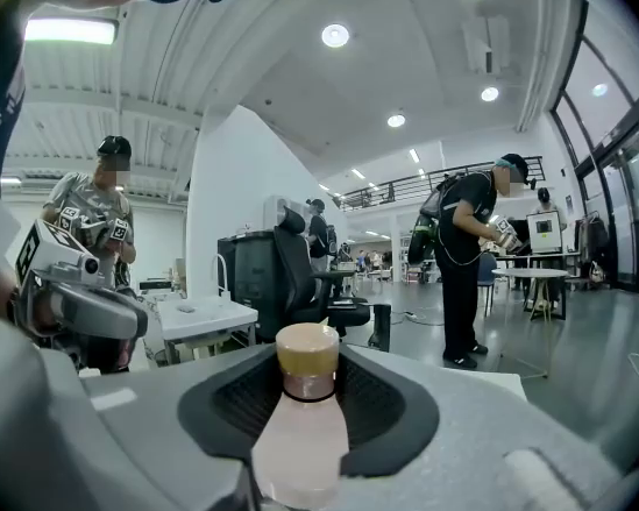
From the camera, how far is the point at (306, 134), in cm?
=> about 565.8 centimeters
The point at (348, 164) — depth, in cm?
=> about 688.6 centimeters
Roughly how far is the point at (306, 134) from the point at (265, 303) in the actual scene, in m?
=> about 6.464 meters
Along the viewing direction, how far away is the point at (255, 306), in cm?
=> about 134.4 centimeters
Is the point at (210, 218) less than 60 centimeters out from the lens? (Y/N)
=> N
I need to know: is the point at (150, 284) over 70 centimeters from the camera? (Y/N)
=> Y
